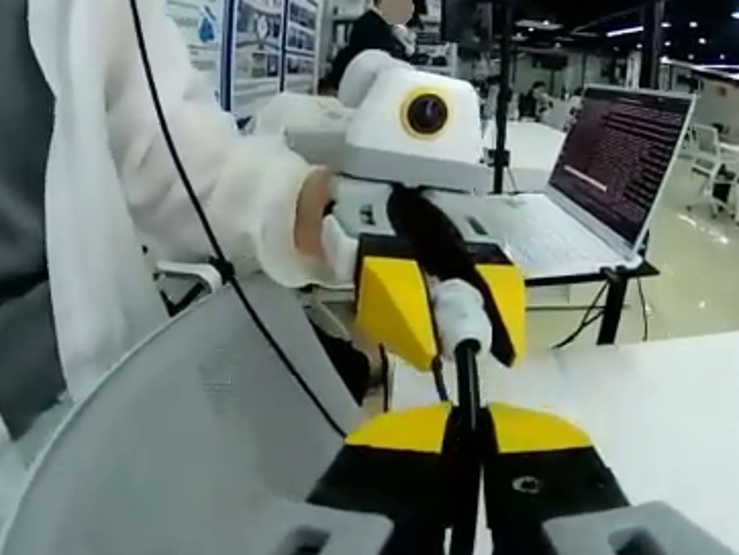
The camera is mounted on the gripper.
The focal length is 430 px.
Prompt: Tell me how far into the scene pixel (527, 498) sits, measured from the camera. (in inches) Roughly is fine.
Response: ~3 inches.

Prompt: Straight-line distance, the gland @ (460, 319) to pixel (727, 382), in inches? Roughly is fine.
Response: ~23 inches.

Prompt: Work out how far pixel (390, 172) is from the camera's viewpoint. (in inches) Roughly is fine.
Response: ~9 inches.

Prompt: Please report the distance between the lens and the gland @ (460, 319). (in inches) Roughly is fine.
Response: ~6 inches.

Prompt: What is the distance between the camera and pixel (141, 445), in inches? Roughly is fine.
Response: ~9 inches.

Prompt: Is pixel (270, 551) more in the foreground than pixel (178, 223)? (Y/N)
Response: Y.

